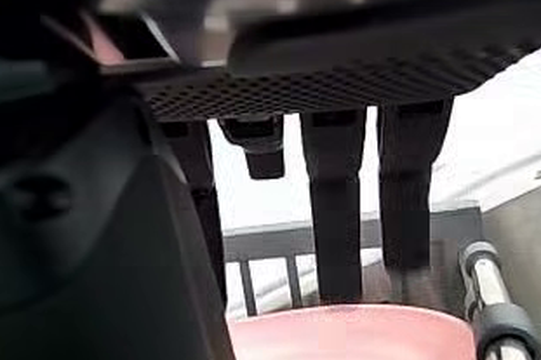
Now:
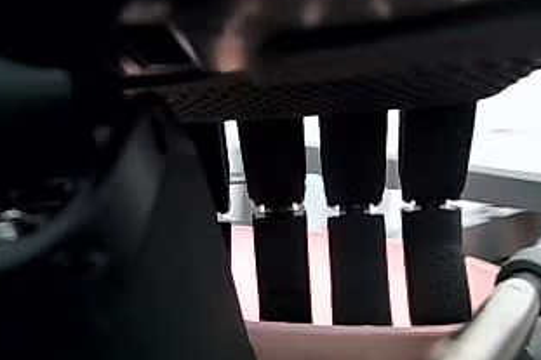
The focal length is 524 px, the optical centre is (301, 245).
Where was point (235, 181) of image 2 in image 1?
hidden
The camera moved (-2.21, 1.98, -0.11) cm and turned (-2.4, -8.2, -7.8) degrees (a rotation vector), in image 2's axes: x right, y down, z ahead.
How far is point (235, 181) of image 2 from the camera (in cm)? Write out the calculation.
In image 1: hidden, so can't triangulate
Depth ≈ 14.0 cm
